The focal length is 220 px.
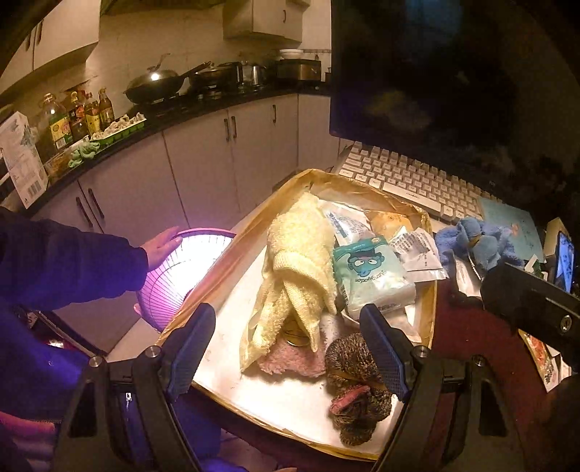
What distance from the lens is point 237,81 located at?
1082 millimetres

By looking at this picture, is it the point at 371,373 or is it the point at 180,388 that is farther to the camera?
the point at 371,373

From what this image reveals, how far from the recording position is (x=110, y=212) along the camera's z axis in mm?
554

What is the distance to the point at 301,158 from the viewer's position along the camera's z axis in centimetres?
149.4

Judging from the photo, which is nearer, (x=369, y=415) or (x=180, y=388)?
(x=180, y=388)

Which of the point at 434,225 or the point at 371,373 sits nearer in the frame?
the point at 371,373

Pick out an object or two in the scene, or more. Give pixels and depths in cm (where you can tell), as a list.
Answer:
- teal tissue pack [373,279]: 13.4 cm
- pink cloth [290,361]: 12.7 cm
- cream towel [300,261]: 12.4 cm
- glowing purple basket [181,272]
- gold-lined tray [429,319]: 13.7 cm

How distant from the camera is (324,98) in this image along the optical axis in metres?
1.147

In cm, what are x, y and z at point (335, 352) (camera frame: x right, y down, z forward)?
(2.9, 6.5, 12.3)

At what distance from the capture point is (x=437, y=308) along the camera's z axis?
174mm

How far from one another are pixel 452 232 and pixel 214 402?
0.977 ft

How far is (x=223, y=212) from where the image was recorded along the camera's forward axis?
1.078 meters

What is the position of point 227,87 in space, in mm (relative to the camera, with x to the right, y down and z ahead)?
(-345, -908, 1021)

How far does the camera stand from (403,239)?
0.195 m

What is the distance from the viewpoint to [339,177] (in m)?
0.261

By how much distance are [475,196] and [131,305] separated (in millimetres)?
1082

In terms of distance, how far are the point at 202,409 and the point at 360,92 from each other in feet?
1.440

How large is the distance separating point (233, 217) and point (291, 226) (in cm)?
106.9
